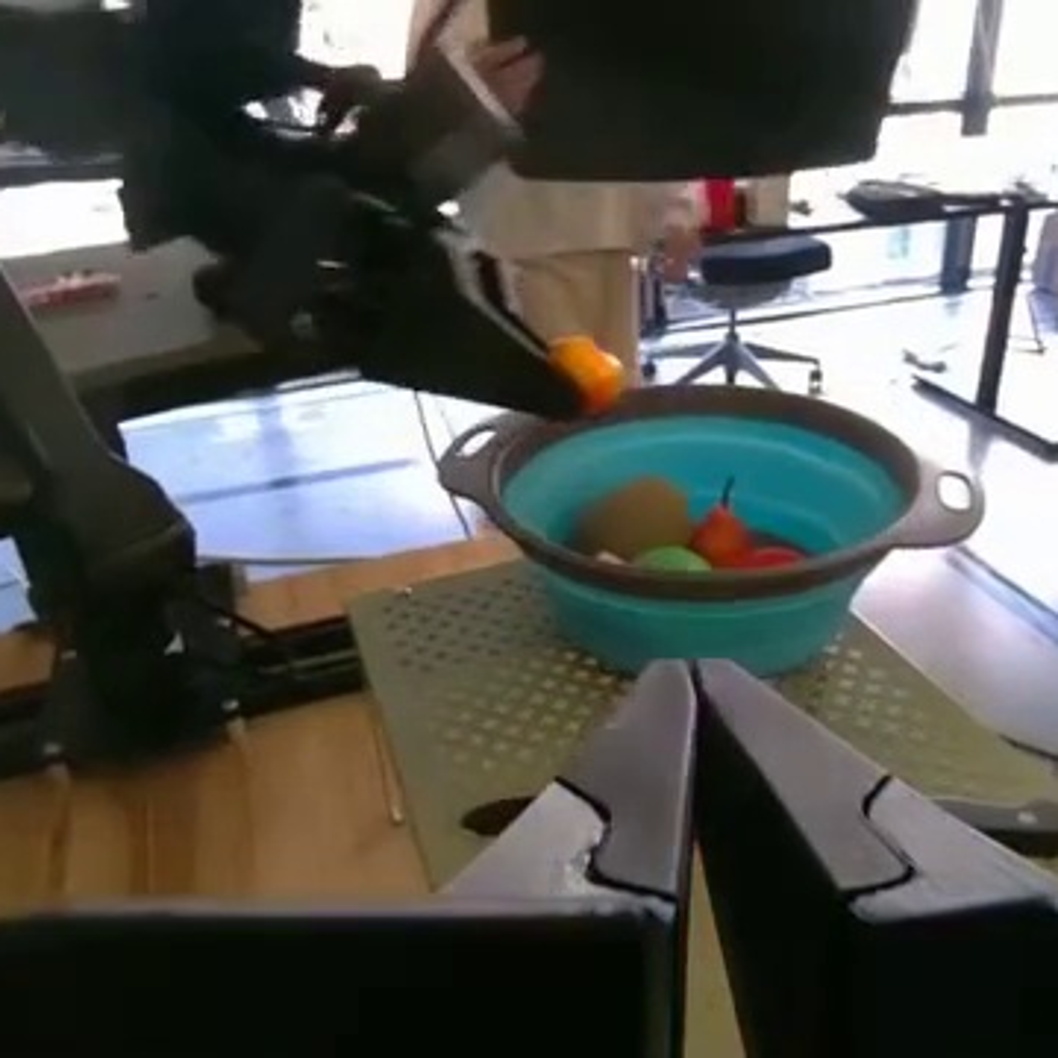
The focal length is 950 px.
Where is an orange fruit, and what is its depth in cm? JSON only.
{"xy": [589, 365], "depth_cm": 35.9}
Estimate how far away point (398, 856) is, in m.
0.536
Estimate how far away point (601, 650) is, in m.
0.420
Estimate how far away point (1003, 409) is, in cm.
327.4
